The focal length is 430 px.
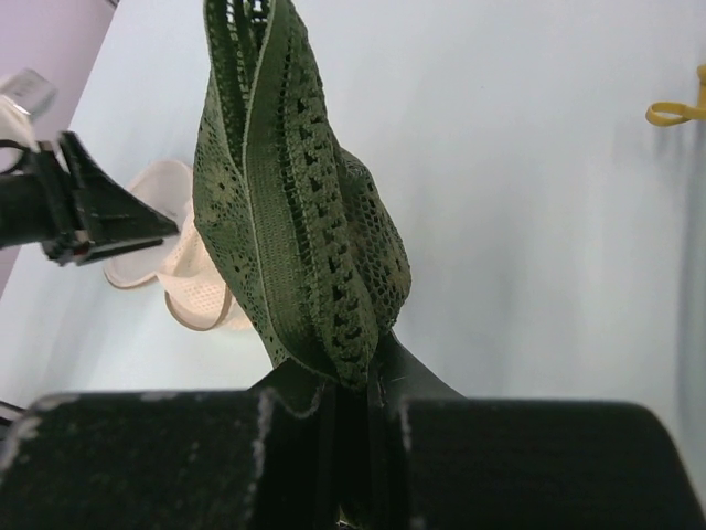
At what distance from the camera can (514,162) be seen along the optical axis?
12.88 inches

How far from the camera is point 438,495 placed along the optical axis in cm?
2.9

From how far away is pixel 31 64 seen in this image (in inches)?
27.25

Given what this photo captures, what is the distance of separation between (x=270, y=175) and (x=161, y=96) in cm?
59.0

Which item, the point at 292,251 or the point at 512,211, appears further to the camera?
the point at 512,211

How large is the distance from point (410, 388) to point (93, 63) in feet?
3.051

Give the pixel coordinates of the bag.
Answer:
[186, 289]

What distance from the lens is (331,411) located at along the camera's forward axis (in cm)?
6.8

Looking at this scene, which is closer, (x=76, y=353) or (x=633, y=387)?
(x=633, y=387)

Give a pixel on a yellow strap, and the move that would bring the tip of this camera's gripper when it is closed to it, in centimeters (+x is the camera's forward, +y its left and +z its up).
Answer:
[673,110], offset (9.0, -18.1, 10.5)

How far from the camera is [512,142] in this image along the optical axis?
1.092 feet

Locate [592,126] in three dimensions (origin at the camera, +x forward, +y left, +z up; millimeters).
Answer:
(309, -173, 103)

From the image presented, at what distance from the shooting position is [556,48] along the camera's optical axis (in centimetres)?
33.9

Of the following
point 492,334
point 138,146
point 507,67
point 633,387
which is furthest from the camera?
point 138,146

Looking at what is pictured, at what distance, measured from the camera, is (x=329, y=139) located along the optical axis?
0.272ft

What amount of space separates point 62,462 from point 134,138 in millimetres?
635

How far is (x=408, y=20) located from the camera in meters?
0.417

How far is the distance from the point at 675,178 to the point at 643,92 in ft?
0.231

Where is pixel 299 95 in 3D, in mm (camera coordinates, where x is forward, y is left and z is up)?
(80, 11, 32)
